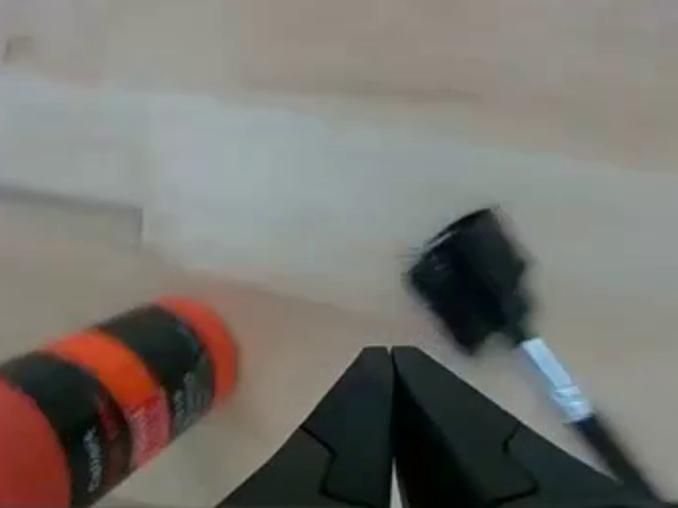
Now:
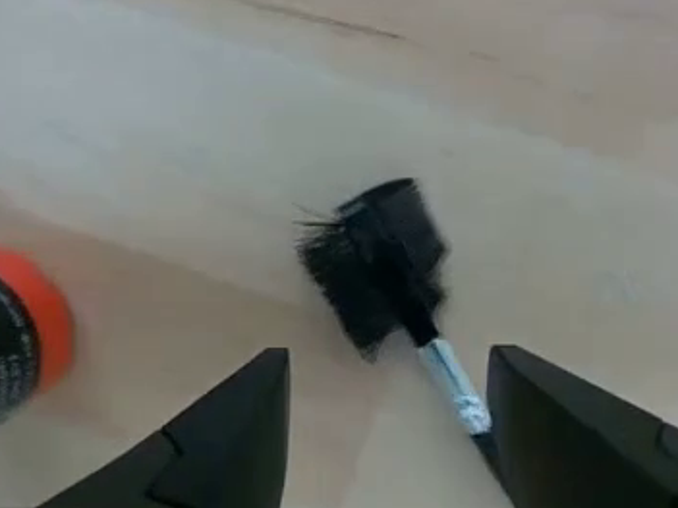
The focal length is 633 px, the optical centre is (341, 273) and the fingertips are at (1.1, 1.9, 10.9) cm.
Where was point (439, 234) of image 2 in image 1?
[521, 252]
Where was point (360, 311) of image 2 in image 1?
[461, 322]
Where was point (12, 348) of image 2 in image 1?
[194, 367]
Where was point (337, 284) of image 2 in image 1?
[438, 301]
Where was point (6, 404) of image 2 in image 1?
[194, 408]
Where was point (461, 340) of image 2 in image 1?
[551, 339]
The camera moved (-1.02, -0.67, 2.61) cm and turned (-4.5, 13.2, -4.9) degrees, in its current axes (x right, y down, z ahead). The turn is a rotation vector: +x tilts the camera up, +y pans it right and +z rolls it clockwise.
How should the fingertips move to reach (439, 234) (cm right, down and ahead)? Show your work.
Same point in image 1: (521, 252)
Lens distortion: small
Corrected for the turn = (521, 252) rotated by (4.5, -13.2, 4.9) degrees = (374, 212)
Disparity in x = 374 - 439 = -65 px
Pixels from centre = 374 - 341 = 33 px
Depth = (focal length * move right - pixels from centre * move ahead) / disparity = (633 * (-1.02) - 33 * 2.61) / (-65) = (-645.66 - 86.13) / (-65) = -731.79 / (-65) = 11.3 cm
Right of the camera = (x - centre x) * depth / focal length = (439 - 341) * 11.3 / 633 = 1.7 cm
Down from the camera = (y - centre y) * depth / focal length = (234 - 273) * 11.3 / 633 = -0.7 cm
Offset = (right, down, depth) - fingertips = (1.7, -0.7, 11.3) - (1.1, 1.9, 10.9) = (0.6, -2.6, 0.4) cm
Between the fingers? no
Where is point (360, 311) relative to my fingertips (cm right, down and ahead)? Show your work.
Same point in image 1: (461, 322)
Lens distortion: small
Corrected for the turn = (461, 322) rotated by (4.5, -13.2, 4.9) degrees = (311, 275)
Disparity in x = 311 - 360 = -49 px
Pixels from centre = 311 - 341 = -30 px
Depth = (focal length * move right - pixels from centre * move ahead) / disparity = (633 * (-1.02) - (-30) * 2.61) / (-49) = (-645.66 - (-78.3)) / (-49) = -567.36 / (-49) = 11.6 cm
Right of the camera = (x - centre x) * depth / focal length = (360 - 341) * 11.6 / 633 = 0.3 cm
Down from the camera = (y - centre y) * depth / focal length = (311 - 273) * 11.6 / 633 = 0.7 cm
Offset = (right, down, depth) - fingertips = (0.3, 0.7, 11.6) - (1.1, 1.9, 10.9) = (-0.8, -1.2, 0.7) cm
Between the fingers? maybe
